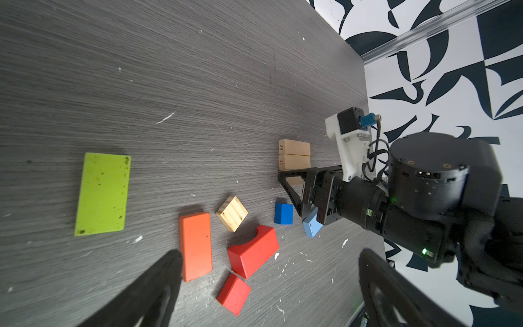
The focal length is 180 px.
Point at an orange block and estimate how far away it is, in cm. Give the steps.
Pixel: (195, 224)
Opposite edges: (180, 247), (211, 246)
Span in the image = √((211 − 180)² + (247 − 246)²) = 31 px
Physical span ≈ 3.2 cm
Distance from the camera = focal length × physical span / span in the image = 180 × 3.2 / 31 = 18.6 cm
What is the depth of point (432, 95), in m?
0.60
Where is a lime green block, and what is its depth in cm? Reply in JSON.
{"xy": [102, 201], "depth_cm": 14.8}
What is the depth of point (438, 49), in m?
0.60
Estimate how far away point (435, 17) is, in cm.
58.3
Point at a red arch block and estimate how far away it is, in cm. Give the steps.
Pixel: (249, 254)
Opposite edges: (232, 267), (276, 235)
Span in the image = √((276 − 232)² + (267 − 235)²) = 54 px
Physical span ≈ 6.6 cm
Distance from the camera = focal length × physical span / span in the image = 180 × 6.6 / 54 = 22.0 cm
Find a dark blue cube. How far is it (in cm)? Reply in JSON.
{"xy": [284, 214], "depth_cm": 29.0}
